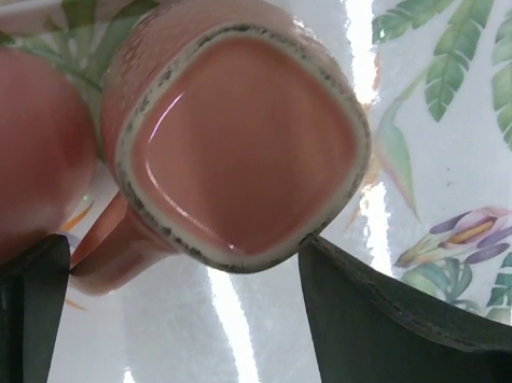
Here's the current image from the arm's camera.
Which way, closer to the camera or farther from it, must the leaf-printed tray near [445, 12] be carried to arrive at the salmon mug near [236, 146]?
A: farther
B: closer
B

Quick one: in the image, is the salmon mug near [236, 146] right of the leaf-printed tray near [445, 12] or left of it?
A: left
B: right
A

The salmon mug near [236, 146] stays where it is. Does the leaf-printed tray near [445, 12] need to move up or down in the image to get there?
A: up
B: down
B

